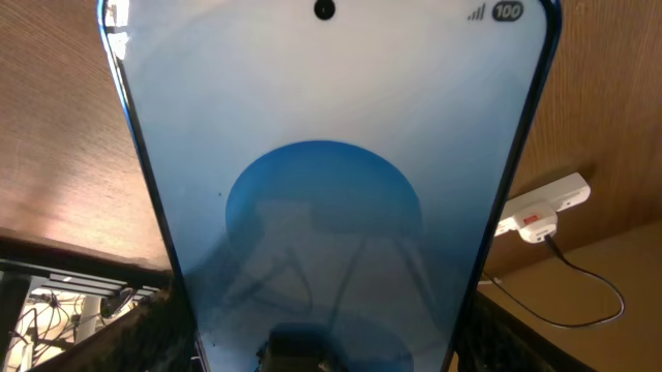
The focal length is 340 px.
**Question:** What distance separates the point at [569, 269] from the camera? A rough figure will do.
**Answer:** Roughly 77 centimeters

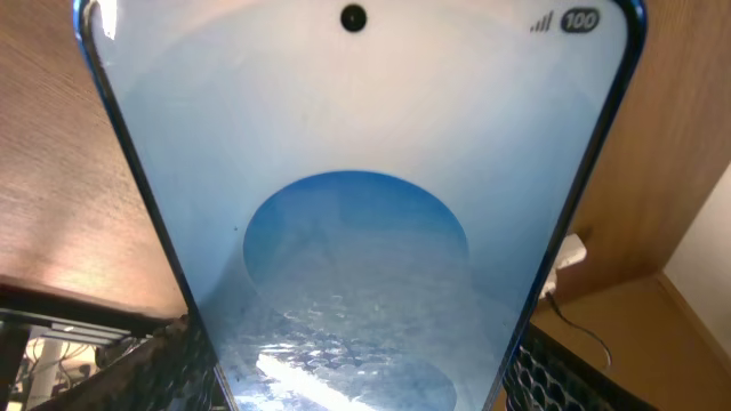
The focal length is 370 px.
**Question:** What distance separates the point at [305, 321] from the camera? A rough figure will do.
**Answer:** Roughly 8 centimeters

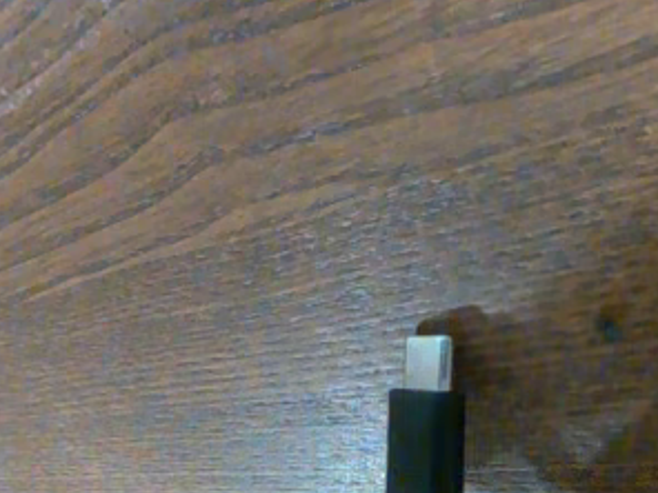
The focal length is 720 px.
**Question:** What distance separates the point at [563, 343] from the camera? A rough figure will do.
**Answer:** Roughly 9 centimeters

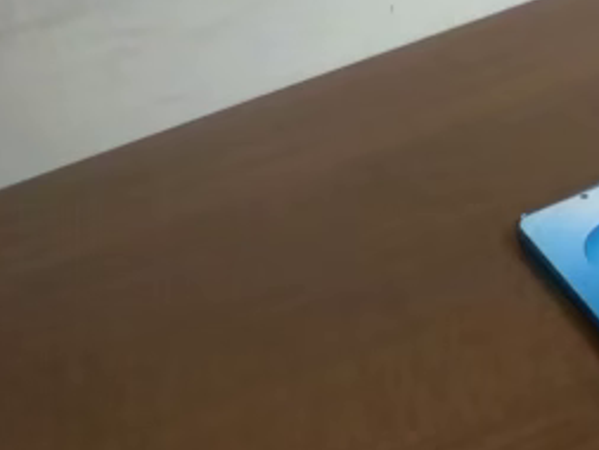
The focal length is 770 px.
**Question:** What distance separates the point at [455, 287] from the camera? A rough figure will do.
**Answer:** Roughly 38 centimeters

